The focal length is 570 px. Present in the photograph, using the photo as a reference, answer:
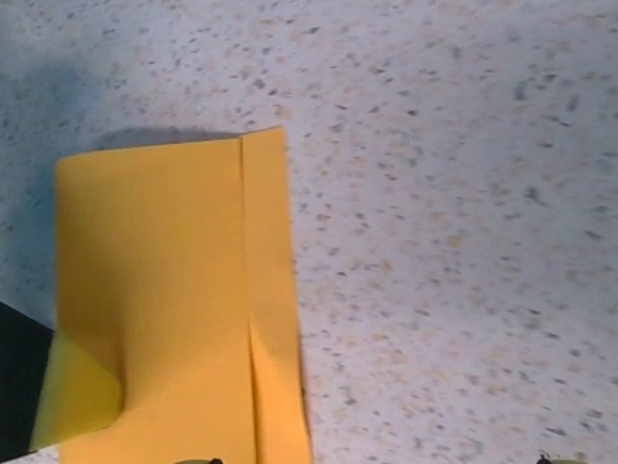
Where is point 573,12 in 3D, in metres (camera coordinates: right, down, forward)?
(0.078, -0.065, 0.165)

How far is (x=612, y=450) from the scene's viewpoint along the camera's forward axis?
14.1cm

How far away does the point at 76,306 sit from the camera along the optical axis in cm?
25.6

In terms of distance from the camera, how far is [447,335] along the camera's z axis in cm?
17.0

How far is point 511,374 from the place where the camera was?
158 mm

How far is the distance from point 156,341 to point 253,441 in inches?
2.29

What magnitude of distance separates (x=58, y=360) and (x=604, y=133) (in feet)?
0.567

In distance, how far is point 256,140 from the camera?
21.9 cm

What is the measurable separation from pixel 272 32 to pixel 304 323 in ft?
0.361

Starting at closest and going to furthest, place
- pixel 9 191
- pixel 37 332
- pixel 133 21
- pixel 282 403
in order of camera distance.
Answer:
pixel 37 332 → pixel 282 403 → pixel 133 21 → pixel 9 191

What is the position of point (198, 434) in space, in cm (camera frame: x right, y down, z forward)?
(-4.1, 7.6, 21.3)

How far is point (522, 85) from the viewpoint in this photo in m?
0.170

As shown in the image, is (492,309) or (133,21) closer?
(492,309)

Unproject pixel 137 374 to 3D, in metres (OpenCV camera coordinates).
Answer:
(-0.068, 0.057, 0.231)

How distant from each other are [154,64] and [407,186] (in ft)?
0.429

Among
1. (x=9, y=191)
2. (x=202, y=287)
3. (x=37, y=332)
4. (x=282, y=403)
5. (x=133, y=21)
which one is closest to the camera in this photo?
(x=37, y=332)

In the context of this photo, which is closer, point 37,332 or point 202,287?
point 37,332

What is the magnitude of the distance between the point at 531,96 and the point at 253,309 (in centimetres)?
11.8

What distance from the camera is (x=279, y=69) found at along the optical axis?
21.8 cm

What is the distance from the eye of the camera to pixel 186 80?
0.795ft

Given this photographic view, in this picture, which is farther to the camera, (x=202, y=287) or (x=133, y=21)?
(x=133, y=21)

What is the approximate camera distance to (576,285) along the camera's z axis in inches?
6.01

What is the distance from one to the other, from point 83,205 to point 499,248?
0.182 metres
